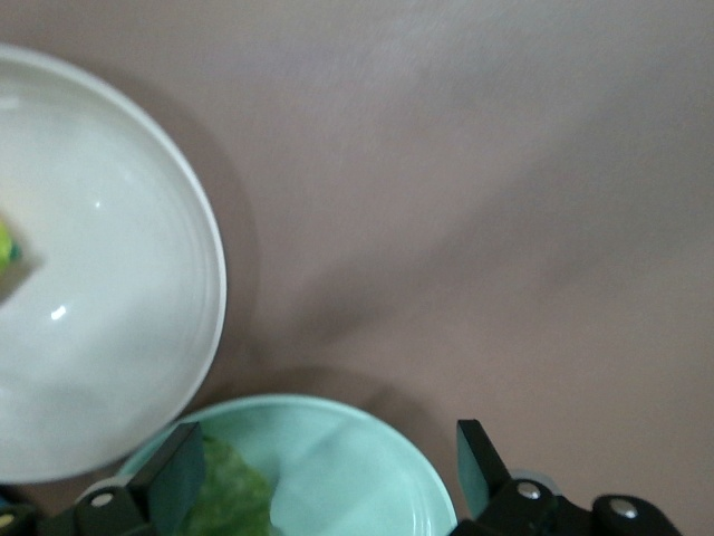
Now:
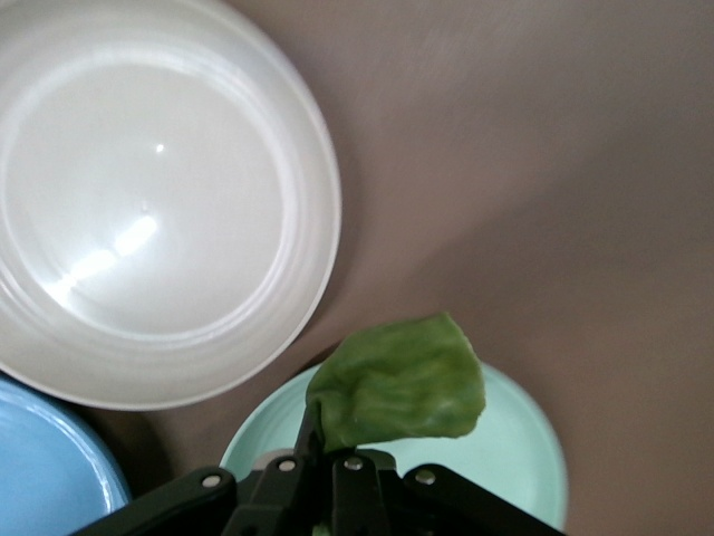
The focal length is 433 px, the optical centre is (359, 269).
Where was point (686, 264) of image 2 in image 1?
[579, 288]
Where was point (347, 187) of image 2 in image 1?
[231, 262]
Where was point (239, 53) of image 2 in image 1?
[103, 156]
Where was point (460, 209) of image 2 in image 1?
[344, 268]
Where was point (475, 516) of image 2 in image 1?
on the gripper
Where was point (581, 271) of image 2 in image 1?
[476, 310]
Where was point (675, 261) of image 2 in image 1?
[567, 287]
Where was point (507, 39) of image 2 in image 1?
[361, 103]
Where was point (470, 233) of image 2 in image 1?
[359, 289]
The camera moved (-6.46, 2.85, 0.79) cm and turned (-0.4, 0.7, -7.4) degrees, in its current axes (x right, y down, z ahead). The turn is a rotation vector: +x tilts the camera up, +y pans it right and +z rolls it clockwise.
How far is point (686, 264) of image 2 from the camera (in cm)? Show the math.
In image 1: (579, 288)
Lens distortion: small
With the camera's turn undone = (579, 288) rotated by (0.4, -0.7, 7.4) degrees = (568, 313)
Disparity in x = 568 - 686 = -118 px
Pixels from centre = 568 - 359 = 209 px
Depth = (focal length * move right - pixels from centre * move ahead) / disparity = (433 * (-6.46) - 209 * 0.79) / (-118) = (-2797.18 - 165.11) / (-118) = -2962.29 / (-118) = 25.1 cm
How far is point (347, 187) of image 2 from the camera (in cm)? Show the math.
In image 1: (231, 262)
Lens distortion: small
With the camera's turn undone = (231, 262) rotated by (0.4, -0.7, 7.4) degrees = (227, 242)
Disparity in x = 227 - 347 = -120 px
Pixels from centre = 227 - 359 = -132 px
Depth = (focal length * move right - pixels from centre * move ahead) / disparity = (433 * (-6.46) - (-132) * 0.79) / (-120) = (-2797.18 - (-104.28)) / (-120) = -2692.9 / (-120) = 22.4 cm
